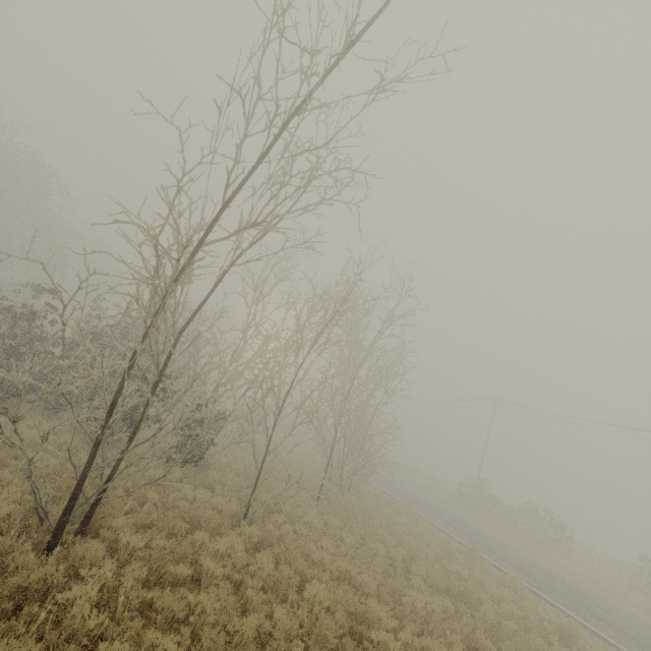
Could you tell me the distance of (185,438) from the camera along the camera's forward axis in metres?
13.0

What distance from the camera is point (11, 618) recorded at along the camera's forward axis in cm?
426

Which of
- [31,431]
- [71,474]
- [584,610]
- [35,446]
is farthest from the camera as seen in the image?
[584,610]

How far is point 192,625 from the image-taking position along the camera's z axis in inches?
218

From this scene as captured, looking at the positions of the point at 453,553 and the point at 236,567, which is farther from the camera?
the point at 453,553

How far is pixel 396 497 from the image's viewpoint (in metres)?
24.6

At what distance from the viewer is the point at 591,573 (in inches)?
903

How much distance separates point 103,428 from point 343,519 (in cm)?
1107

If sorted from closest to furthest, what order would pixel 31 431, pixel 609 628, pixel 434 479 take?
pixel 31 431, pixel 609 628, pixel 434 479

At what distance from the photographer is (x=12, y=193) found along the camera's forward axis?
83.3 ft

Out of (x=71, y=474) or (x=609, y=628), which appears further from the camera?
(x=609, y=628)

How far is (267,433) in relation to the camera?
10930 millimetres

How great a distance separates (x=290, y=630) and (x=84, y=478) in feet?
15.5

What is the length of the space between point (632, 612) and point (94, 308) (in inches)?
1302

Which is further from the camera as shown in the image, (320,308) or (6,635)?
(320,308)

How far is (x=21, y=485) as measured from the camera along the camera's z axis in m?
7.63

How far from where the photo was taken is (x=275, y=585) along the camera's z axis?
7.41 meters

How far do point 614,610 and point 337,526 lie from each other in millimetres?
13808

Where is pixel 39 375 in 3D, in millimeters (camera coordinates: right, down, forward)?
(-12020, 2114, 13664)

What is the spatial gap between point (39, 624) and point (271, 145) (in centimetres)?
842

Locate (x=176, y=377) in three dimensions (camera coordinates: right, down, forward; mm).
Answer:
(-5830, 2049, 12734)
